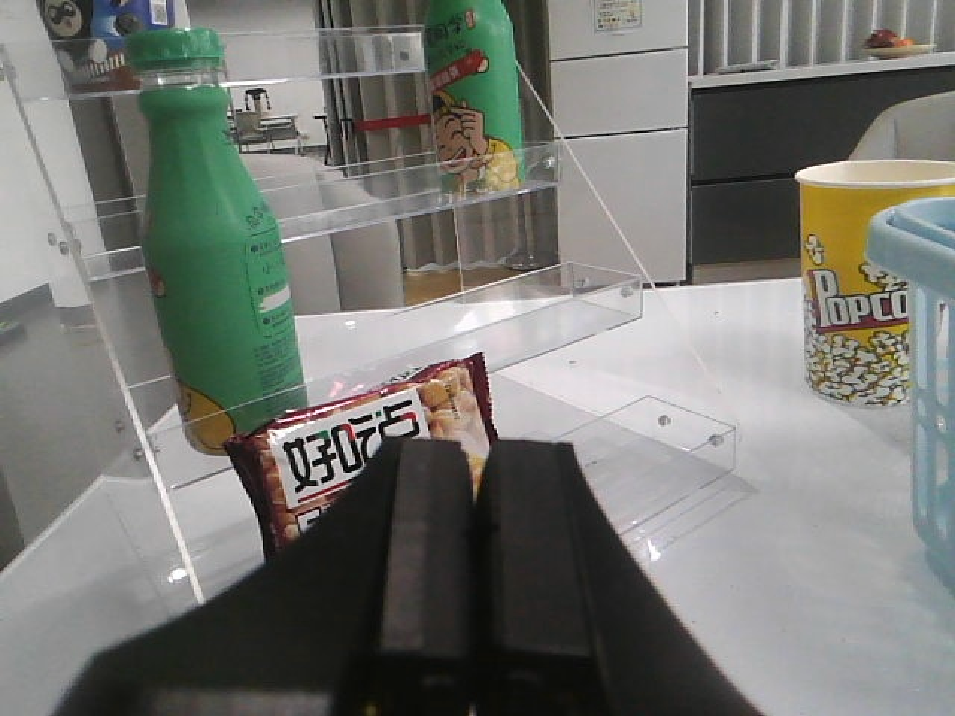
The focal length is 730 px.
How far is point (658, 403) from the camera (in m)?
0.610
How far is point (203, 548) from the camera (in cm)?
47.5
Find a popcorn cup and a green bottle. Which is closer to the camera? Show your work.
Popcorn cup: at (866, 285), depth ~ 53.5 cm
Green bottle: at (217, 254), depth ~ 34.5 cm
Compare the depths: 34.5 < 53.5
Closer: green bottle
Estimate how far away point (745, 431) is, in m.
0.555
